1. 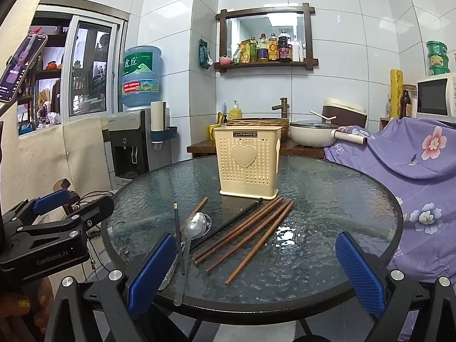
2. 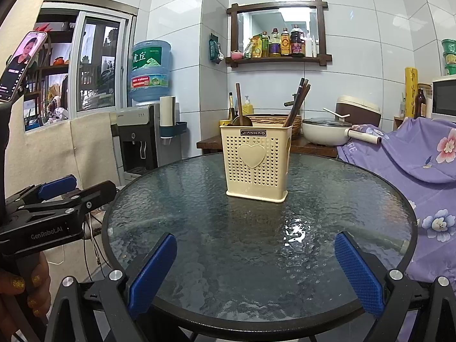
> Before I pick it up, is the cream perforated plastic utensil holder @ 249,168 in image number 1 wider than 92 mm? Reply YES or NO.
YES
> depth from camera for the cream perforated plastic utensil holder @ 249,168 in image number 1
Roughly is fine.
~429 mm
